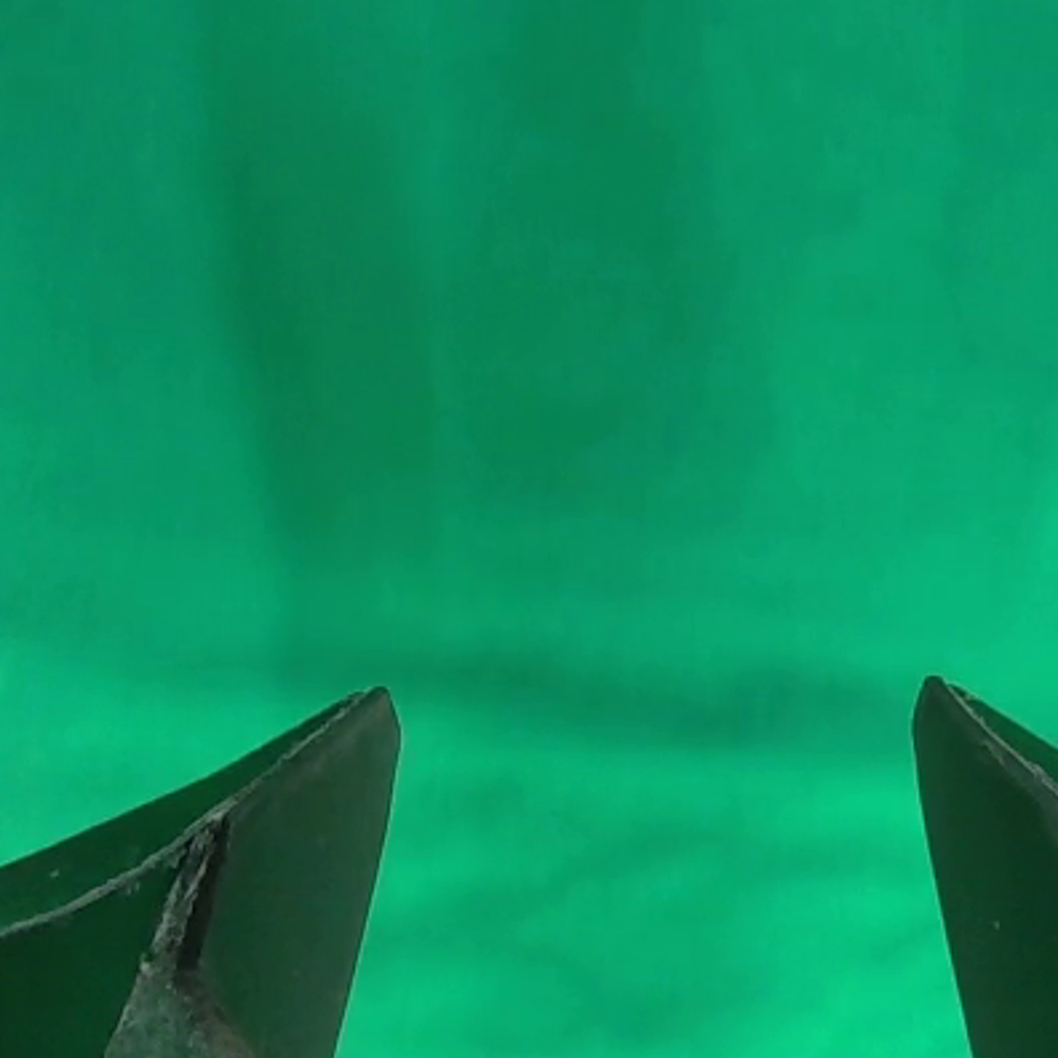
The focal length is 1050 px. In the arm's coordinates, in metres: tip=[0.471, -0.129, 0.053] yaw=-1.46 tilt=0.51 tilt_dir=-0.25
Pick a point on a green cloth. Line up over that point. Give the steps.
Green cloth: pixel (631, 351)
Going straight down, the gripper lands at: (613, 618)
Gap right in the picture: about 0.003 m
Gap up in the picture: about 0.046 m
Picture right, in the arm's axes = (cos(yaw), sin(yaw)) = (cos(-1.46), sin(-1.46)) = (0.111, -0.994)
Picture up, in the arm's axes = (-sin(yaw), cos(yaw)) = (0.994, 0.111)
Move = gap right * picture right + gap up * picture up = 0.003 * (0.111, -0.994) + 0.046 * (0.994, 0.111) = (0.046, 0.002) m
New position = tip + move = (0.471, -0.129) + (0.046, 0.002) = (0.517, -0.127) m
Length of the move = sqrt(0.046^2 + 0.002^2) = 0.046 m
Lined up before the move (within 0.02 m)? 0.046 >= 0.02, so no
